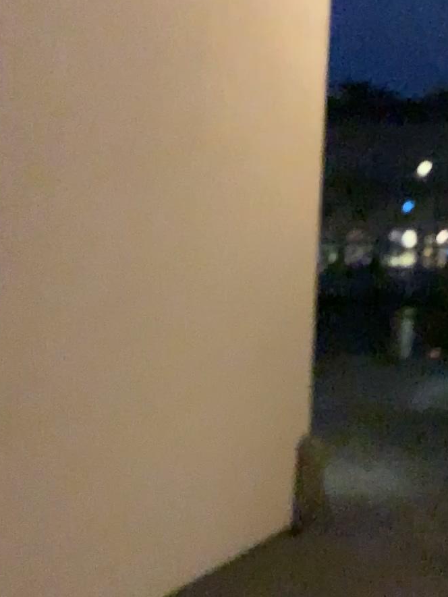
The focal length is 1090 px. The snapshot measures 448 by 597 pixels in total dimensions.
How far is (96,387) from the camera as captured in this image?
4444mm

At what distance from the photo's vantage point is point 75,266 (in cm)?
424

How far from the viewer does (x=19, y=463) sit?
3884 millimetres

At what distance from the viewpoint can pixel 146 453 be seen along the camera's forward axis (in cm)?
499

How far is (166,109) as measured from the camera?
16.5 ft

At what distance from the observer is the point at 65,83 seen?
411cm

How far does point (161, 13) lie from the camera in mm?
4949
